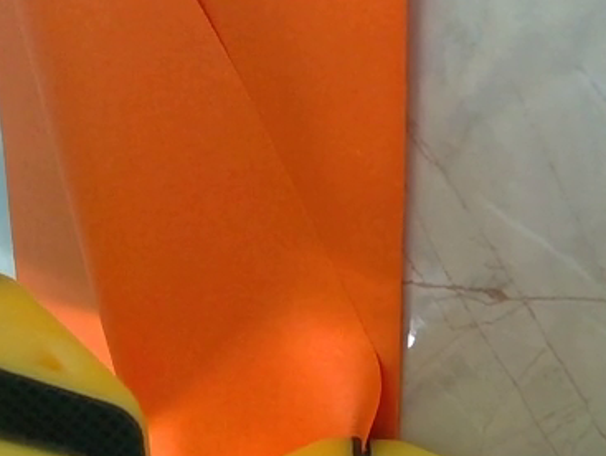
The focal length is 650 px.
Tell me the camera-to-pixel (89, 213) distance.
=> 4.1 inches
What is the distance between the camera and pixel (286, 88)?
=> 3.2 inches
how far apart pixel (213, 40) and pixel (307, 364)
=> 1.8 inches
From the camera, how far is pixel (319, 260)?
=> 3.4 inches
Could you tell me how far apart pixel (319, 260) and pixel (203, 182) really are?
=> 0.8 inches
